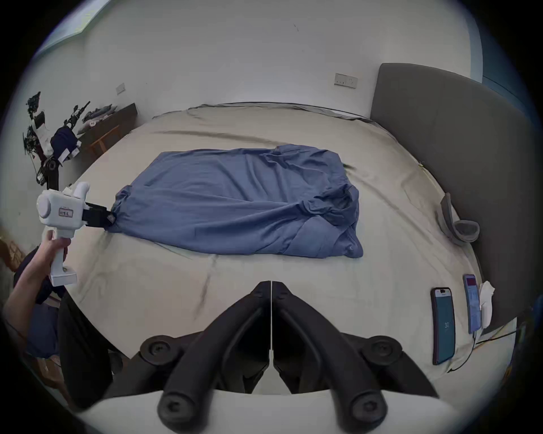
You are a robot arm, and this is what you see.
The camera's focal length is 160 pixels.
[request] Camera-to-point (292, 323) range? In centimeters, please. Roughly is fine. Don't use digits.
[reply] seven centimetres
[request] Check which of point (186, 210) and point (295, 311) is farther from the camera.
[reply] point (186, 210)
[request] For point (342, 295) and point (405, 248), whose distance to the camera is larger?
[reply] point (405, 248)
[request] I want to know how far point (269, 279) is from the camera. In centimeters, please. Roughly is fine. Don't use digits.
[reply] twenty-three centimetres
[request] What distance separates point (186, 210) from point (342, 295)? In centimeters, please. Roughly is fine. Don't use digits.
[reply] thirty-four centimetres
